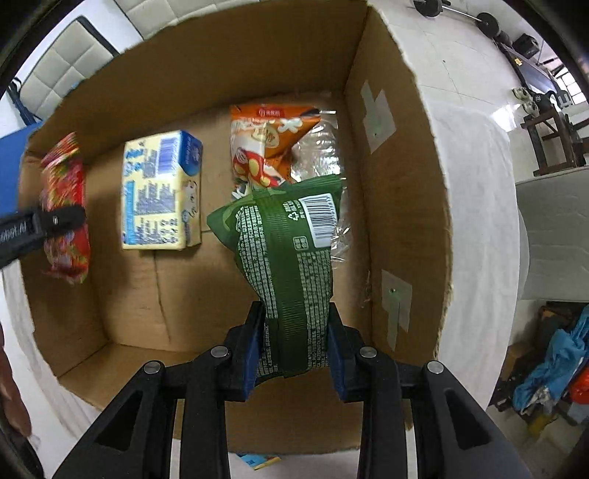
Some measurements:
The point at x=457, y=322 or the green snack bag @ x=287, y=251: which one is farther away from the camera?
=> The point at x=457, y=322.
The point at x=474, y=233 or the orange snack bag @ x=265, y=147: which one is farther away from the camera?
=> The point at x=474, y=233.
The yellow-and-blue pack @ x=161, y=192 or the open cardboard box @ x=401, y=206: which one is farther away from the camera?
=> The yellow-and-blue pack.
The point at x=376, y=432 or the point at x=315, y=356: which one is farther away from the camera?
=> The point at x=315, y=356.
The point at x=326, y=375 or the point at x=420, y=164: which one is farther away from the camera?
=> The point at x=326, y=375.
Is the point at x=437, y=310 in excess of 200 millimetres from the lens? (yes/no)
=> No.
